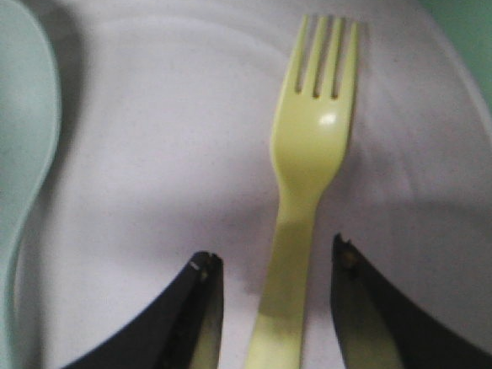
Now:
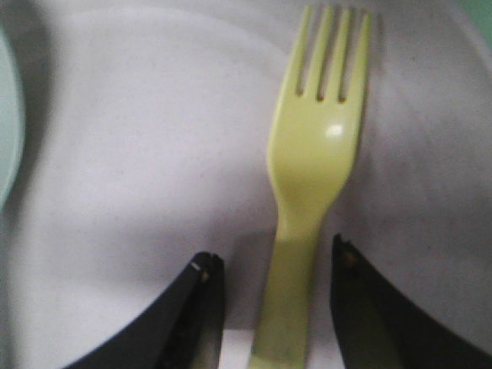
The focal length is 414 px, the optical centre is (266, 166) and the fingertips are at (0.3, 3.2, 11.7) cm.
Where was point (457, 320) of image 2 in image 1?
[436, 290]
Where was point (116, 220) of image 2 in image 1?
[137, 202]
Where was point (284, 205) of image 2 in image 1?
[285, 190]
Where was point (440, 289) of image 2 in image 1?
[422, 264]
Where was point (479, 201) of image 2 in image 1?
[455, 189]
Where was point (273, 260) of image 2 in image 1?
[274, 240]
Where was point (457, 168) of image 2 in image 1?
[436, 157]
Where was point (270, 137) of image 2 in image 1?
[273, 129]
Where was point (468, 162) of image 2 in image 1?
[445, 151]
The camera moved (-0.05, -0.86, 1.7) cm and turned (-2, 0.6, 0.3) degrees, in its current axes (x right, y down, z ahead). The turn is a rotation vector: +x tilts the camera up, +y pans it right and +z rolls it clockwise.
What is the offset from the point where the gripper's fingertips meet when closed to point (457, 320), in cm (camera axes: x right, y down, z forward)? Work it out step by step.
Match in image 1: (436, 290)
Lens distortion: small
Corrected for the turn = (436, 290) rotated by (2, -0.6, -0.3) degrees = (430, 273)
Disparity in y = 273 - 320 = -47 px
Pixels from centre = 273 - 166 = 107 px
Depth = (focal length · move down - pixels from centre · move ahead) / disparity = (414 · (-0.86) - 107 · 1.7) / (-47) = (-356.04 - 181.9) / (-47) = -537.94 / (-47) = 11.4 cm
Right of the camera = (x - centre x) · depth / focal length = (457 - 266) · 11.4 / 414 = 5.3 cm
Down from the camera = (y - centre y) · depth / focal length = (320 - 166) · 11.4 / 414 = 4.2 cm
Offset = (right, down, depth) - fingertips = (5.3, 4.2, 11.4) - (0.3, 3.2, 11.7) = (5.0, 1.0, -0.3) cm
Between the fingers? maybe
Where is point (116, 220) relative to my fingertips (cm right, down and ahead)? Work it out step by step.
Match in image 1: (137, 202)
Lens distortion: small
Corrected for the turn = (137, 202) rotated by (2, -0.6, -0.3) degrees = (133, 188)
Disparity in y = 188 - 220 = -32 px
Pixels from centre = 188 - 166 = 22 px
Depth = (focal length · move down - pixels from centre · move ahead) / disparity = (414 · (-0.86) - 22 · 1.7) / (-32) = (-356.04 - 37.4) / (-32) = -393.44 / (-32) = 12.3 cm
Right of the camera = (x - centre x) · depth / focal length = (116 - 266) · 12.3 / 414 = -4.5 cm
Down from the camera = (y - centre y) · depth / focal length = (220 - 166) · 12.3 / 414 = 1.6 cm
Offset = (right, down, depth) - fingertips = (-4.5, 1.6, 12.3) - (0.3, 3.2, 11.7) = (-4.8, -1.6, 0.6) cm
Between the fingers? maybe
